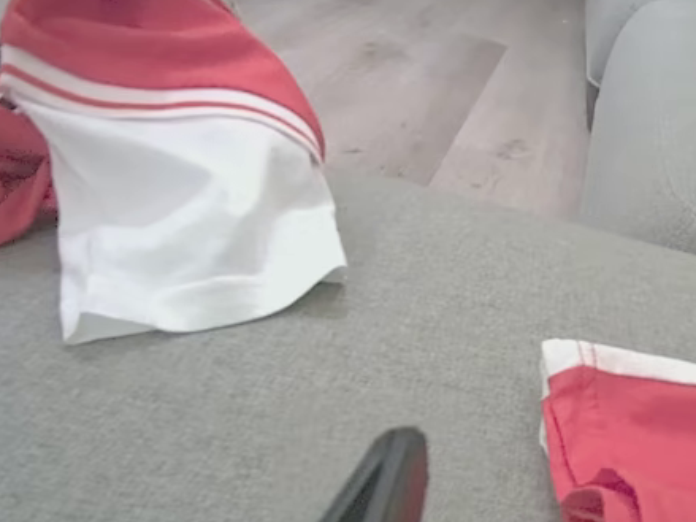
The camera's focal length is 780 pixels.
The camera sees the point at (48,392) at a depth of 26cm.
The distance between the lens and the point at (16,46) is 32cm.
The estimated depth of the point at (40,210) from the camera is 34cm.
The point at (593,349) has a depth from the camera of 25cm.
The point at (197,400) and the point at (16,46) sit about 15cm from each other.
Measured point to point, the point at (593,349) and the point at (40,210) are 22cm apart.
The distance from the camera to the point at (579,86) is 210cm.
The camera is separated from the point at (197,400) by 26cm.
